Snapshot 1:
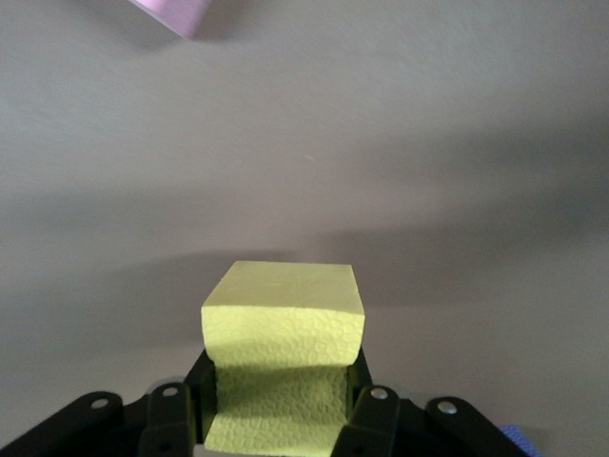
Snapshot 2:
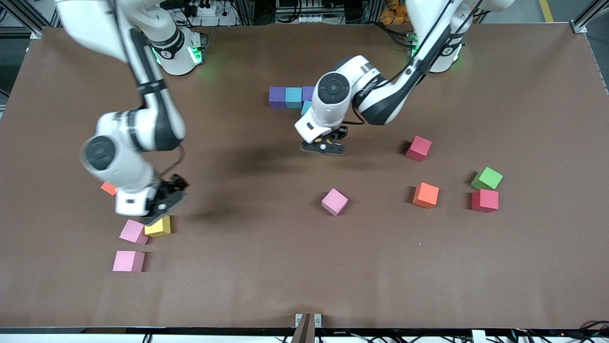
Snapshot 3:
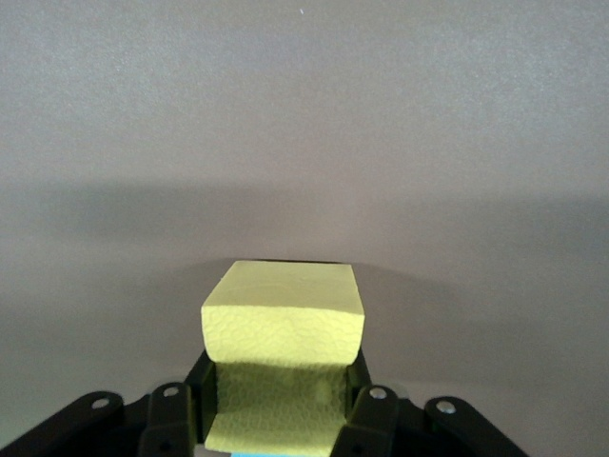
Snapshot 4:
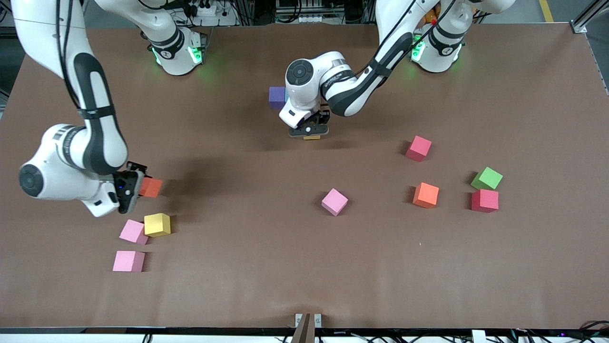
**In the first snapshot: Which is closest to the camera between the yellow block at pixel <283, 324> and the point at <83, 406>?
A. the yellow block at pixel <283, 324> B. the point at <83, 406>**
B.

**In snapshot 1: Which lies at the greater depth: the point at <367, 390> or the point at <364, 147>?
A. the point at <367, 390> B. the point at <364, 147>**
B.

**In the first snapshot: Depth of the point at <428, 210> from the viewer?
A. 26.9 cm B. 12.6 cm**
A.

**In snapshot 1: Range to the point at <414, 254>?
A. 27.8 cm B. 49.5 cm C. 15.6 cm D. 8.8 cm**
A.

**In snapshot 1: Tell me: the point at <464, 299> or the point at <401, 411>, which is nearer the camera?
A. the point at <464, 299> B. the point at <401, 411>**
B.

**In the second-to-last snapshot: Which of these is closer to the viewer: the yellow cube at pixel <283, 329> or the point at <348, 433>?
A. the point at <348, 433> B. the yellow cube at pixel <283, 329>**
A.

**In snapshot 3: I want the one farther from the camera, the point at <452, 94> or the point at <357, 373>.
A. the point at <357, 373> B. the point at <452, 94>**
B.

